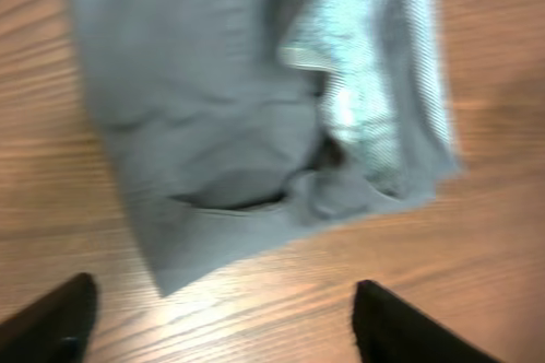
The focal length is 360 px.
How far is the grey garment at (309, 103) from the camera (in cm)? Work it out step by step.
Physical size ~ 28.9 cm
Edges: (102, 134), (441, 84)
Size in pixels = sqrt((441 - 102)**2 + (134 - 84)**2) = 343 px
Depth = focal length * physical size / size in pixels = 360 * 28.9 / 343 = 30.3 cm
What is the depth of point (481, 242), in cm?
36.0
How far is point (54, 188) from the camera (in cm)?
28.3
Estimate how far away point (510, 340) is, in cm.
40.2
